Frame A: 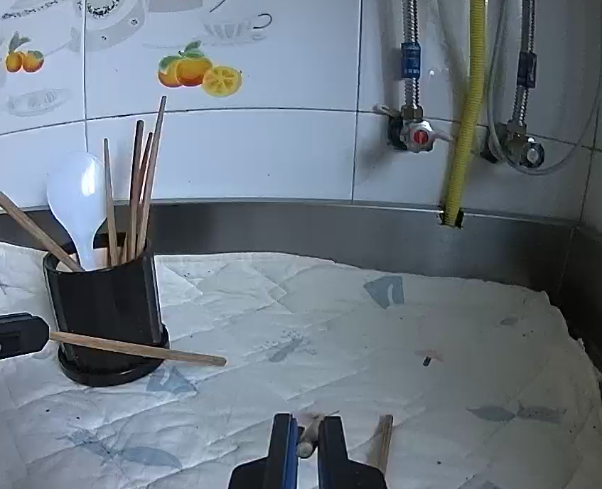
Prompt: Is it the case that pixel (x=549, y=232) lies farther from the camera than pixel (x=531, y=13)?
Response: yes

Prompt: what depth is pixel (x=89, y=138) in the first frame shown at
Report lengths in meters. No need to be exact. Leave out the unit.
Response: 0.50

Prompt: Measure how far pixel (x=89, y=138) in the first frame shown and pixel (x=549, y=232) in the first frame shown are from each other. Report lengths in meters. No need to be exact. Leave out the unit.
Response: 0.60

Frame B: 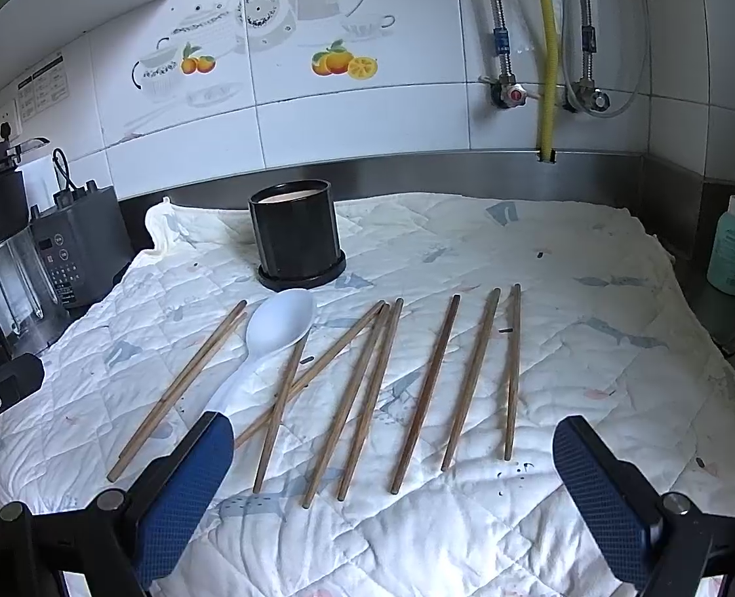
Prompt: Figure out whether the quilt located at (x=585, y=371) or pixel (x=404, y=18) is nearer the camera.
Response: quilt located at (x=585, y=371)

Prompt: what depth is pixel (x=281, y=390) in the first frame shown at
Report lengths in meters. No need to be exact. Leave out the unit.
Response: 0.36

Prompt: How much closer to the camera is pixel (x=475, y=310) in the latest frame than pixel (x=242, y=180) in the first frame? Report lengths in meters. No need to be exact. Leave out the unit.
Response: 0.13

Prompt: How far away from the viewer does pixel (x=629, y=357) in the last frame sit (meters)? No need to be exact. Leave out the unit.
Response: 0.29

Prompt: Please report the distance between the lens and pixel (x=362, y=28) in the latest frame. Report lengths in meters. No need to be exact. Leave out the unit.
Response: 0.51

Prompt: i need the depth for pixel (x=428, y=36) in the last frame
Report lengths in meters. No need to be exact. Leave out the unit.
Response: 0.51

